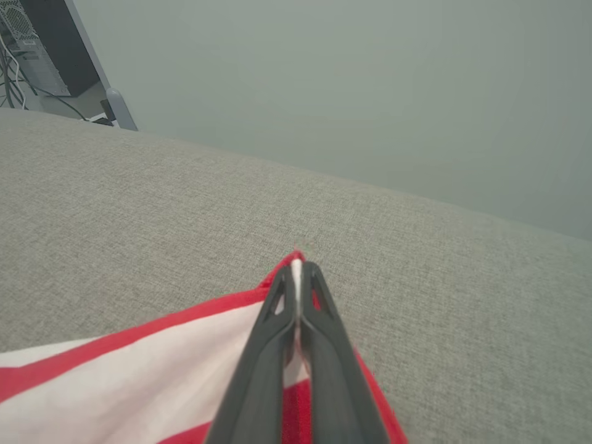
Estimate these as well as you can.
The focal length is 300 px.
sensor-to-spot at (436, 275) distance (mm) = 135
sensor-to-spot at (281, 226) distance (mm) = 163
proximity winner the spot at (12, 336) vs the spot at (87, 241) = spot at (12, 336)
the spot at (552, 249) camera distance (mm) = 149
